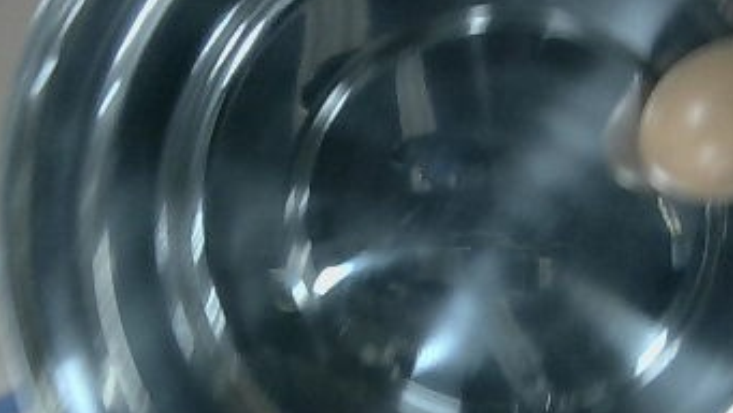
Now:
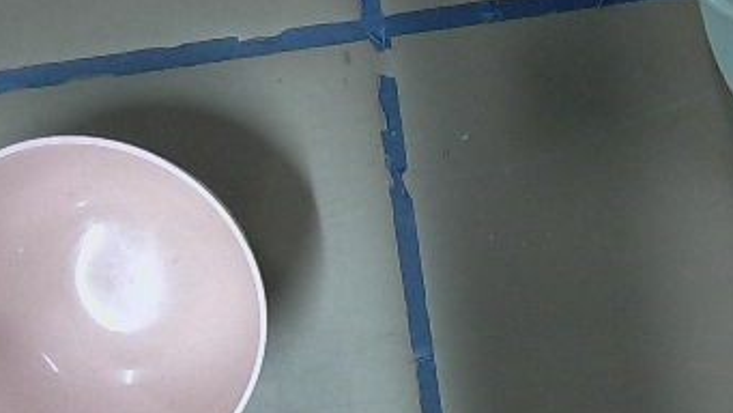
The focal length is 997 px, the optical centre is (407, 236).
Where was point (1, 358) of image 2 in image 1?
out of view
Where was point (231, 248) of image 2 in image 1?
out of view
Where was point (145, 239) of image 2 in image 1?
out of view
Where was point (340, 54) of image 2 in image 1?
out of view
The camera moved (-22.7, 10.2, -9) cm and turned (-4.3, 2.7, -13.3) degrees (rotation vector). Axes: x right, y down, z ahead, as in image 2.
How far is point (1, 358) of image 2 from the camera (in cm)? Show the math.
In image 1: out of view, so can't triangulate
Depth by eye: about 44.8 cm
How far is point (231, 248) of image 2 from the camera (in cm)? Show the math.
In image 1: out of view, so can't triangulate
Depth by eye: about 43.6 cm
